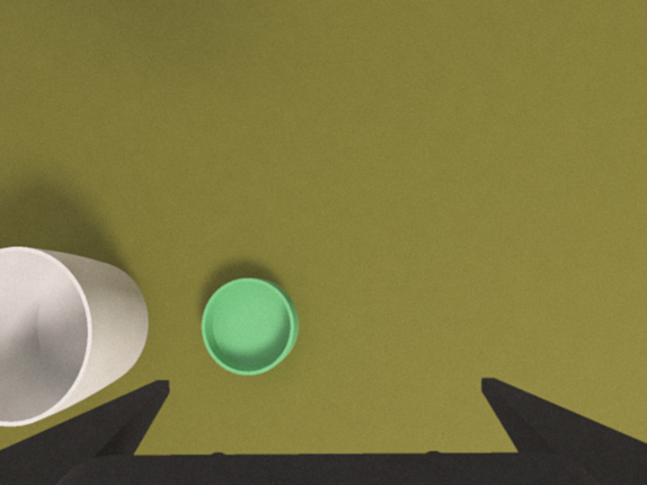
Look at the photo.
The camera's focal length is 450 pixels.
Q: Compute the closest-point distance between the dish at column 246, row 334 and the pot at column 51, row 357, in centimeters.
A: 6.2 centimeters
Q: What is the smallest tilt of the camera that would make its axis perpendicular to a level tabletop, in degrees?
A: 10°
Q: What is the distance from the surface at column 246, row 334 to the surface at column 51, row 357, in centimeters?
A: 20.9 centimeters
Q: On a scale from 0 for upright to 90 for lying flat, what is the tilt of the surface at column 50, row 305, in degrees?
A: 90°
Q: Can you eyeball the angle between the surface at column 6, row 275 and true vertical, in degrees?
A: 4°
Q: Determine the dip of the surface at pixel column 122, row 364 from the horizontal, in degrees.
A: 83°
